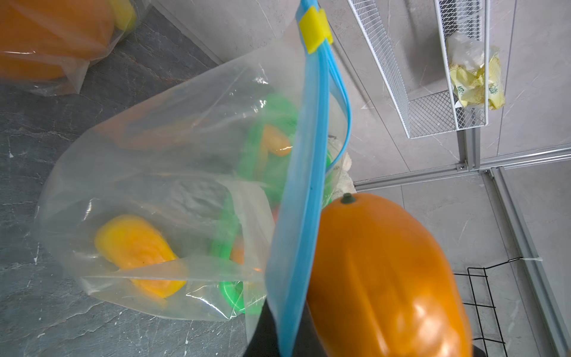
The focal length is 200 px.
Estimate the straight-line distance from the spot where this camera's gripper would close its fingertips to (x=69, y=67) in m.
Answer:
0.269

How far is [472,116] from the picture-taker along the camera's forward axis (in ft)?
1.241

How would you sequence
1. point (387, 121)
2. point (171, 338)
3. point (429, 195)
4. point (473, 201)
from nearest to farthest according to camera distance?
point (171, 338)
point (387, 121)
point (473, 201)
point (429, 195)

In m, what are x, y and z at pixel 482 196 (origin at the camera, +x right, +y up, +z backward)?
(0.668, -0.084, -0.673)

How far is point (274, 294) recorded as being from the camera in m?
0.075

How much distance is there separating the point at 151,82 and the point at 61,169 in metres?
0.167

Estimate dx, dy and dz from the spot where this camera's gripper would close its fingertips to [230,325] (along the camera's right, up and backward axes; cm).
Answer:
(-9.4, -19.9, -24.9)

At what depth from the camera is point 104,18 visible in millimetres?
230

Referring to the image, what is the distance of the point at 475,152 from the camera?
0.605 m

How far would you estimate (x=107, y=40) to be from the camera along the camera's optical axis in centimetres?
23.2

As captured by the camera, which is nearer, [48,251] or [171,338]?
[48,251]

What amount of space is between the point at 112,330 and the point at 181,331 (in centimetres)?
8.6

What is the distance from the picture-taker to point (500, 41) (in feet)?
1.210

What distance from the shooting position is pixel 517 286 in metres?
0.560

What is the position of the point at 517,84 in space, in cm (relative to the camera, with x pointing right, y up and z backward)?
(51.2, 17.7, -43.7)

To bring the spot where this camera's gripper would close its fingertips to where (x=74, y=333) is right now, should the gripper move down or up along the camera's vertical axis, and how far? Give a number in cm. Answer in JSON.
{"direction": "down", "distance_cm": 11.2}

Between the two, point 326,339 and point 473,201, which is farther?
point 473,201

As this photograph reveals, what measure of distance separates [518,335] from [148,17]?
1.090 metres

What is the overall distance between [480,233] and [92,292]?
95.3 centimetres

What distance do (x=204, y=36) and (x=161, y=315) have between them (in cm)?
46.7

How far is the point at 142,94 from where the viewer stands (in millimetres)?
306

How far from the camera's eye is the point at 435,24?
1.172ft

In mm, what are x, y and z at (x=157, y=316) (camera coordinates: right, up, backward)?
(-172, -185, -270)

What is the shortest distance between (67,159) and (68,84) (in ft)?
0.277

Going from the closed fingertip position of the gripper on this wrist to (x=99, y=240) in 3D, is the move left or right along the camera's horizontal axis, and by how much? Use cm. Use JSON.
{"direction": "left", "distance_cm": 21.2}

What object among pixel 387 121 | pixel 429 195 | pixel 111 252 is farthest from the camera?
pixel 429 195

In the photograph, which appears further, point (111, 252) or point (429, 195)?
point (429, 195)
